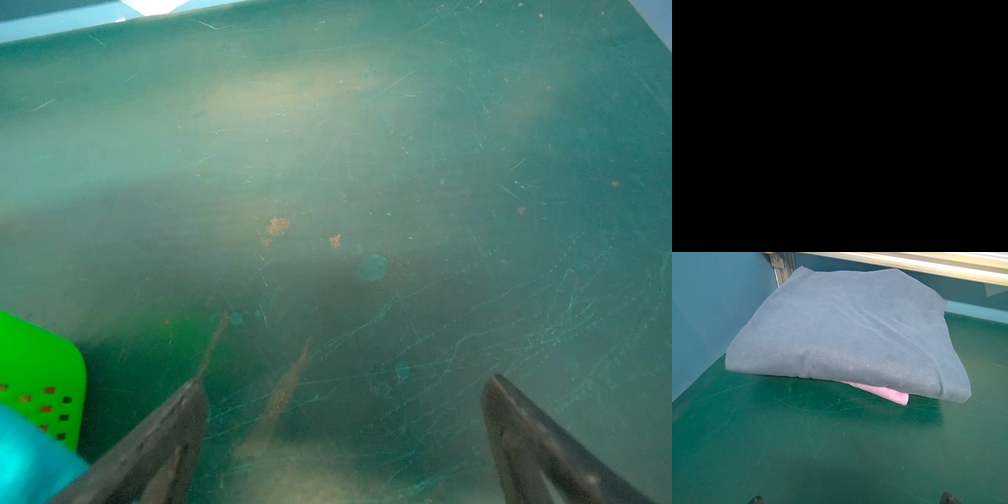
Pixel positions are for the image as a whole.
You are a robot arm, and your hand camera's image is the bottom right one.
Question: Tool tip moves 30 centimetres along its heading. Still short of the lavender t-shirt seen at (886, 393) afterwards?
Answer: no

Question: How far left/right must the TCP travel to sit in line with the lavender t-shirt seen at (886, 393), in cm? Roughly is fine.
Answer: right: 4 centimetres

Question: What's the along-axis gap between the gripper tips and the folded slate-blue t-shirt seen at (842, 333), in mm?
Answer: 137 millimetres

